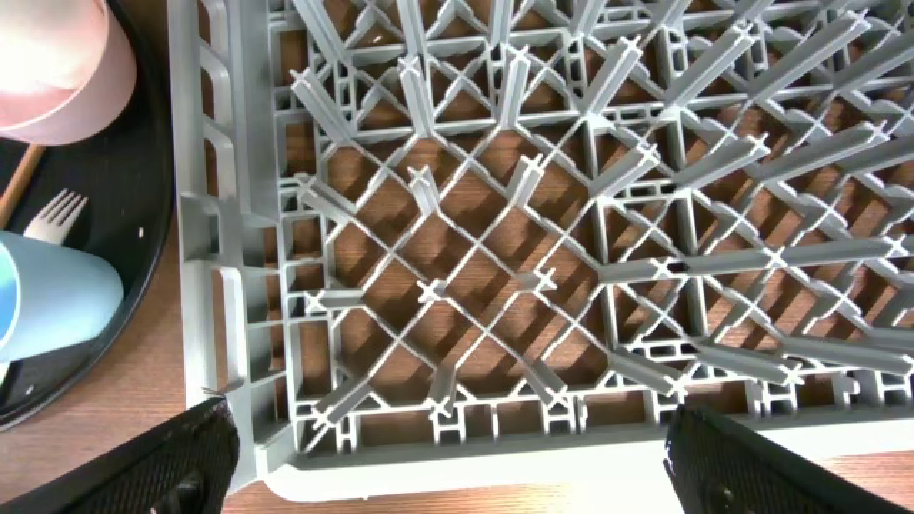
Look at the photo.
is the gripper right of the pale pink bowl located at 54,116
Return a boolean.
True
What's the vertical misalignment between the gripper heading and the pale pink bowl located at 54,116, seen in the wrist cam? A rough figure will do. Reply in plain English.
Aligning the fingers with the pale pink bowl located at 54,116, as seen in the wrist camera, takes a vertical move of 4 centimeters up.
fingertips to the pale pink bowl located at 54,116, forward component along the tool axis only? A rough figure will do. Reply in plain English.
The forward offset of the pale pink bowl located at 54,116 from the gripper's fingertips along the gripper's axis is 20 centimeters.
